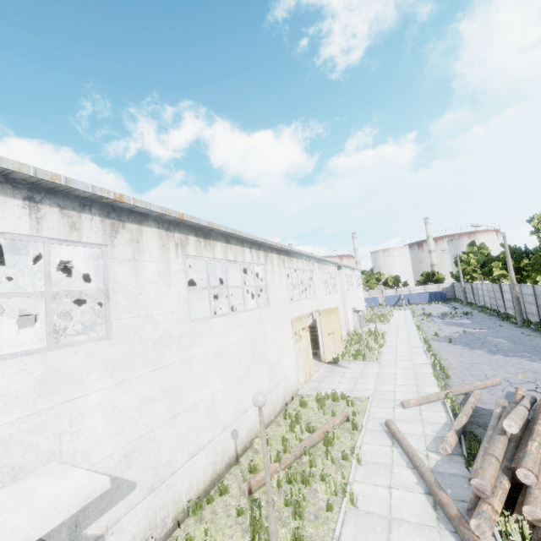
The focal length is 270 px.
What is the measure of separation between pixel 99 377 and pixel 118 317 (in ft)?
4.15

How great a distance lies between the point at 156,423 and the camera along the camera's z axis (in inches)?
259

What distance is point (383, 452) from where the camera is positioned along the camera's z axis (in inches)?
346

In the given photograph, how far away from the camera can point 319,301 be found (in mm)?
20891

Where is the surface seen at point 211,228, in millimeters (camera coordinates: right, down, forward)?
(-2021, -1439, 9305)

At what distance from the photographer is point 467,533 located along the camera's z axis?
540 centimetres

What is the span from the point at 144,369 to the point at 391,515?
6801mm

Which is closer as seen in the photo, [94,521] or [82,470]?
[82,470]

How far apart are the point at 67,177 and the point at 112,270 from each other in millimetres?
2031

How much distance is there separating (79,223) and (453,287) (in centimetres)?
7174

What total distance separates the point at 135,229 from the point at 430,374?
16614 mm

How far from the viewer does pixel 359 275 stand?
1767 inches

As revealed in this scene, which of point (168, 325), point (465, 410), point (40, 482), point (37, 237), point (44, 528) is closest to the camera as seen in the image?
point (44, 528)

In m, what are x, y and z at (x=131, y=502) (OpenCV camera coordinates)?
(-2.97, 4.95, 5.77)

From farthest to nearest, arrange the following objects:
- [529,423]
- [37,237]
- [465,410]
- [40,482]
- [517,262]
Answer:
[517,262] → [465,410] → [529,423] → [37,237] → [40,482]

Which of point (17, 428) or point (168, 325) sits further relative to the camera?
point (168, 325)

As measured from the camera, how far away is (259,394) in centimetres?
561

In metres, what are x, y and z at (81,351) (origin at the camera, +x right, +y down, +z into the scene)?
(-3.71, 1.59, 5.31)

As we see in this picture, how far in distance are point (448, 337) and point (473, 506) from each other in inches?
838

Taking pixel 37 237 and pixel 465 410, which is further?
pixel 465 410

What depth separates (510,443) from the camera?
7.57 meters

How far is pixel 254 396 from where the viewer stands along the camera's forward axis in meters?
5.62

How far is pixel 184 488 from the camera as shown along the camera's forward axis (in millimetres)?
7066
